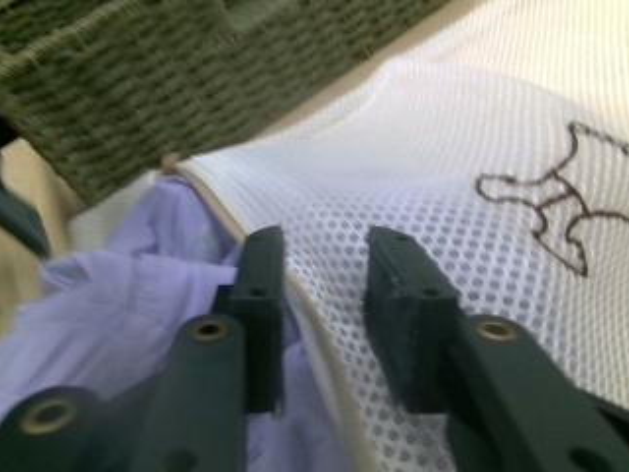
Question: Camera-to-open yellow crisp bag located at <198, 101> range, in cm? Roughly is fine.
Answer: This photo doesn't show any open yellow crisp bag.

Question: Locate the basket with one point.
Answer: <146, 79>

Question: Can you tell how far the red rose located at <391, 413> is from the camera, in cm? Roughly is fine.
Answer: I can't find the red rose in this picture.

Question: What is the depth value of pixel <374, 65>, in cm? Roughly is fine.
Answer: Maybe 34 cm.

